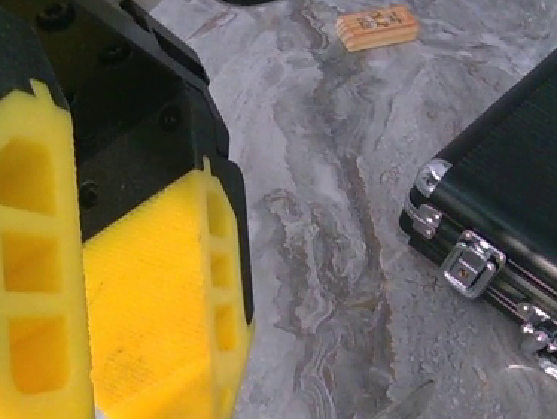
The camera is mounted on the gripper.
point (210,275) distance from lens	0.120 m
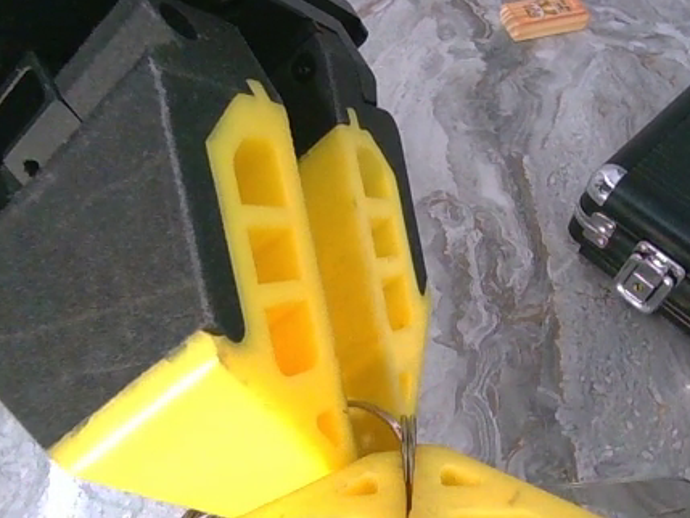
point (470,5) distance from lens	0.480 m
